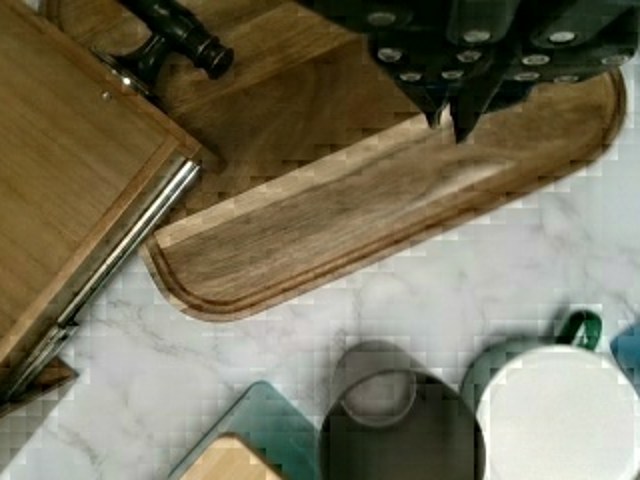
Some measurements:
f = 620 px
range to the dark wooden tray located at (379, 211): 48.3 centimetres
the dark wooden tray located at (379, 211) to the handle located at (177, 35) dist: 19.5 centimetres
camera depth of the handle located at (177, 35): 40.8 centimetres
